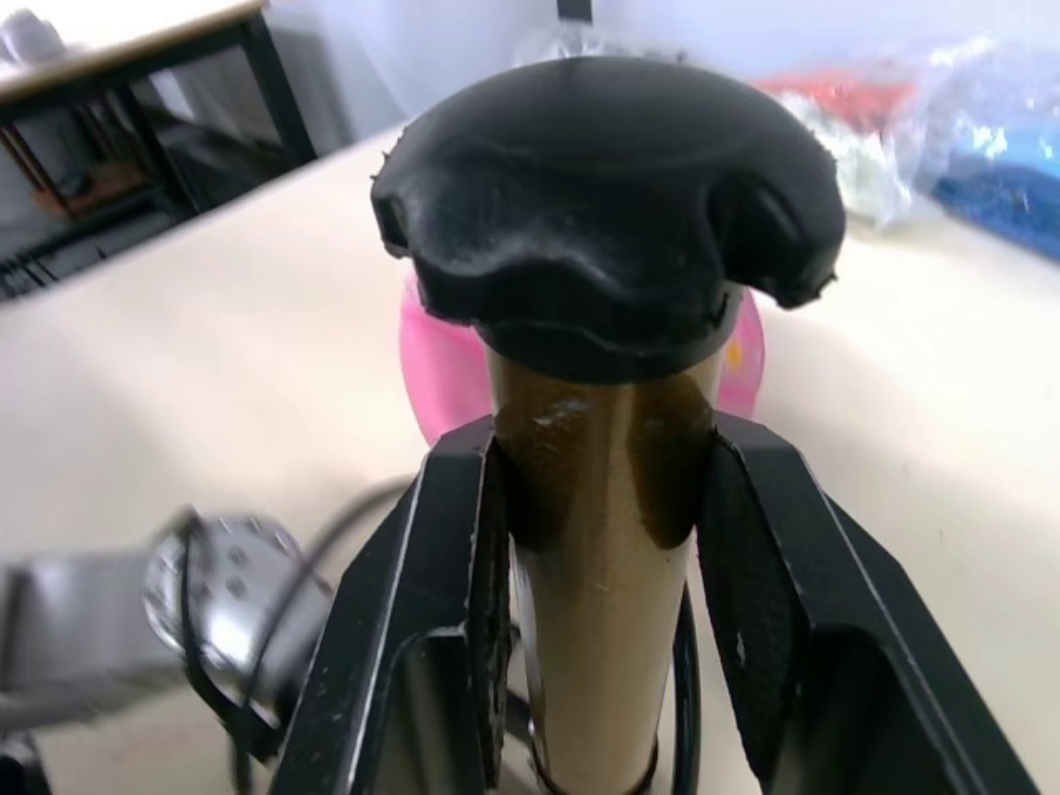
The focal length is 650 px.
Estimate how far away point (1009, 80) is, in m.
0.507
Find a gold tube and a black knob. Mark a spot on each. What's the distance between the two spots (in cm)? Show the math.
Gold tube: pixel (605, 456), depth ≈ 7.4 cm
Black knob: pixel (583, 207), depth ≈ 5.8 cm
Offset across the image ≈ 2.4 cm
Depth offset = 7.4 − 5.8 = 1.6 cm
Straight-line distance = √(offset across the image² + depth offset²) = √(2.4² + 1.6²) = 2.9 cm
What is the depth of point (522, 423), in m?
0.076
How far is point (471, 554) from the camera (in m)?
0.063
